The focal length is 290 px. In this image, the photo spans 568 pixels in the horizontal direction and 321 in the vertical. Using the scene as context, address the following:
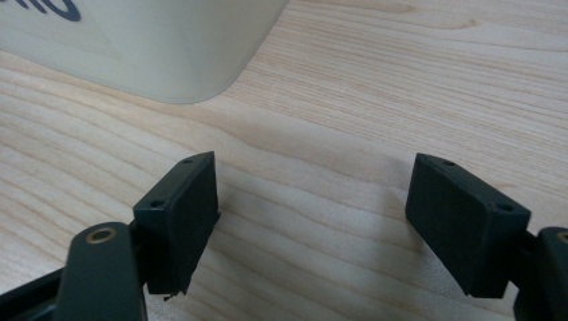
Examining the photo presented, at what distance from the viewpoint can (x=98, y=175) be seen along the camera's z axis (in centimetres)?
11.3

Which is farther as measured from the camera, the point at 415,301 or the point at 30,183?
the point at 30,183

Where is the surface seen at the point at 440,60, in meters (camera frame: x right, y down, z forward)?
(0.076, -0.049, 0.141)

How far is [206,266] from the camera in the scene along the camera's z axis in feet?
0.316

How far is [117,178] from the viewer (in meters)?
0.113

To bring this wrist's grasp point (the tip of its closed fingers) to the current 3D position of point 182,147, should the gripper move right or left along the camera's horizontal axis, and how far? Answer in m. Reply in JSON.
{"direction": "left", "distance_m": 0.050}

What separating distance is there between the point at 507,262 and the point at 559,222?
0.203 ft

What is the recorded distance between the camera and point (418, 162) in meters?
0.086

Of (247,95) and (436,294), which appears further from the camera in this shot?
(247,95)

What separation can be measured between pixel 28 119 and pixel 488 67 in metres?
0.213

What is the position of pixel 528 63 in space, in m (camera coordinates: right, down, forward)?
(0.118, -0.047, 0.140)

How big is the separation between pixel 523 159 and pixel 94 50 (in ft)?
0.563

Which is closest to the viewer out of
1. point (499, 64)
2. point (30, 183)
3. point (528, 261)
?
point (528, 261)

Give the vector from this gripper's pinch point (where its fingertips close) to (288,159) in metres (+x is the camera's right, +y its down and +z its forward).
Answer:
(-0.007, -0.007, 0.003)

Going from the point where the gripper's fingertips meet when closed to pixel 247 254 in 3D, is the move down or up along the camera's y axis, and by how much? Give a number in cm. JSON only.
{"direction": "down", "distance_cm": 2.5}

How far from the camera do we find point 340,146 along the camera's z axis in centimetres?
11.8

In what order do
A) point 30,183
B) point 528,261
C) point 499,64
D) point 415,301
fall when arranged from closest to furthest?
point 528,261 < point 415,301 < point 30,183 < point 499,64

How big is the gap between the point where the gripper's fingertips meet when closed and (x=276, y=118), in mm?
30

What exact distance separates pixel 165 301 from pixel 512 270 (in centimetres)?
9.3

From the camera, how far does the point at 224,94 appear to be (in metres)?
0.132

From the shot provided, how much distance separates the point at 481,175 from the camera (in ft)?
0.364

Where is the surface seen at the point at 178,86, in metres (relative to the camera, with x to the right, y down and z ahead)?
(-0.042, -0.030, 0.118)

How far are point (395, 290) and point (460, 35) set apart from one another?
13.4 centimetres

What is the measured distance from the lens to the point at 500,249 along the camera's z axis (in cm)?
6.2

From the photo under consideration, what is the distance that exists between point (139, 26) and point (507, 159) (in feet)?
0.468

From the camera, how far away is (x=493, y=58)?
5.59 inches
